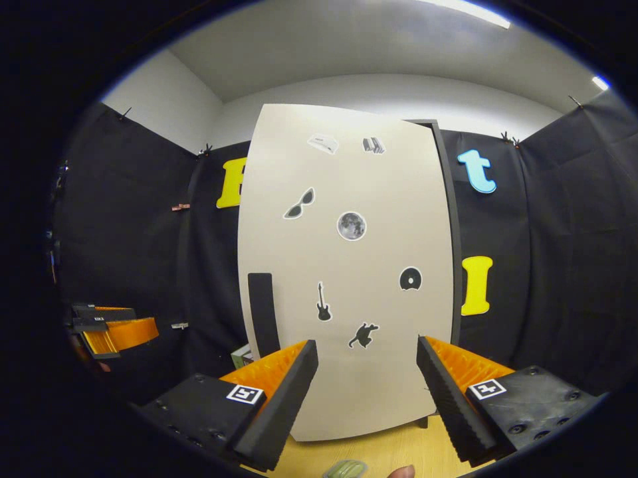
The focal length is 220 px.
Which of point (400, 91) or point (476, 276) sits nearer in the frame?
point (476, 276)

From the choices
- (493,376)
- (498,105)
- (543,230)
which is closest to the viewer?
(493,376)

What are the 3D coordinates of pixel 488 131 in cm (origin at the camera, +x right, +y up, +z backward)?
(95.1, 75.3, -80.5)

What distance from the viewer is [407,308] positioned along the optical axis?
1.053 ft

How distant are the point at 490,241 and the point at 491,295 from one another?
304mm

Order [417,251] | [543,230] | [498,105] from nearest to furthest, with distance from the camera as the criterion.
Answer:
[417,251]
[543,230]
[498,105]

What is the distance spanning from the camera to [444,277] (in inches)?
13.10

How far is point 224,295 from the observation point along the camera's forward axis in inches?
35.13

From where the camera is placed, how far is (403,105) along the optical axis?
95.6 cm

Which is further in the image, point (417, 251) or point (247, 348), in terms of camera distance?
point (247, 348)

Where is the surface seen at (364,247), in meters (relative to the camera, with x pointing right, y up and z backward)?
(0.072, -0.015, -0.332)

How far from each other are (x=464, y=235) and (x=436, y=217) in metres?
0.62

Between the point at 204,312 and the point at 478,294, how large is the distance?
4.307 feet

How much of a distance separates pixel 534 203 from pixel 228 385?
50.47 inches

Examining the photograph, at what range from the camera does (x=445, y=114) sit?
2.917 feet

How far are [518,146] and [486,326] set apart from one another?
1.17 metres

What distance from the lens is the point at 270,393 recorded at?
0.08 m

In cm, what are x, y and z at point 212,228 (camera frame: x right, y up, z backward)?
(-51.3, 5.7, -93.4)

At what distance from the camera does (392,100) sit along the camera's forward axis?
0.97 meters

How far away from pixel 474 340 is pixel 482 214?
2.389 ft

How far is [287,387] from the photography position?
0.08 m

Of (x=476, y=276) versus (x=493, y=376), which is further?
(x=476, y=276)

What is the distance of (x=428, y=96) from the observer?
927 mm
